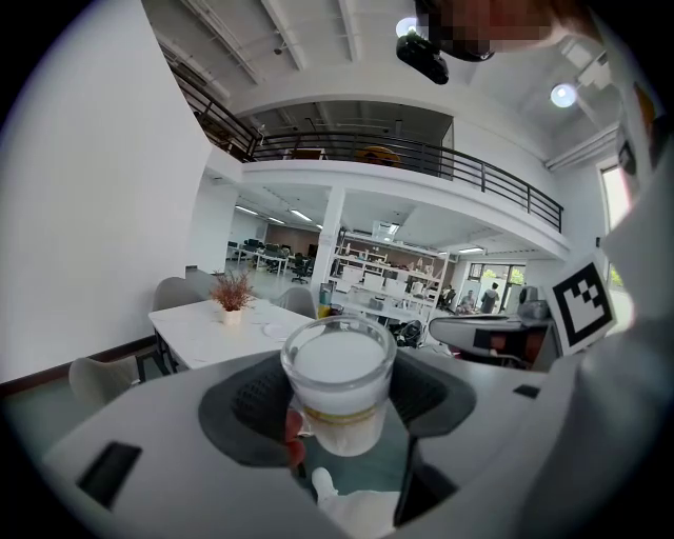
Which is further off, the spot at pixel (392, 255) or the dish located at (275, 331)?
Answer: The spot at pixel (392, 255).
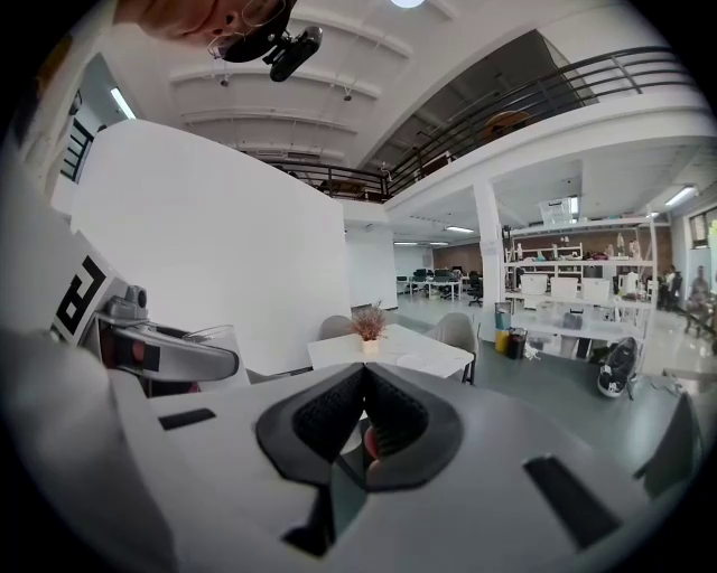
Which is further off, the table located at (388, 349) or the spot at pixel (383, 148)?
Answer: The spot at pixel (383, 148).
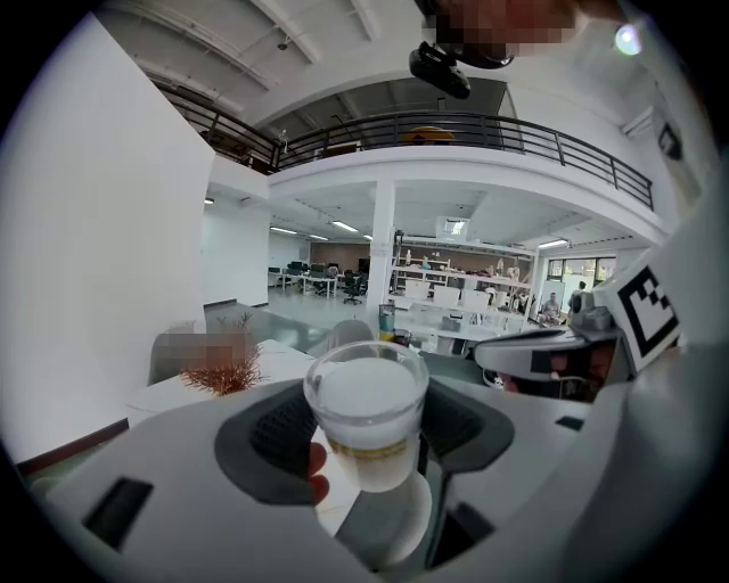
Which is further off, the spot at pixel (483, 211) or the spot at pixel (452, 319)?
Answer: The spot at pixel (483, 211).
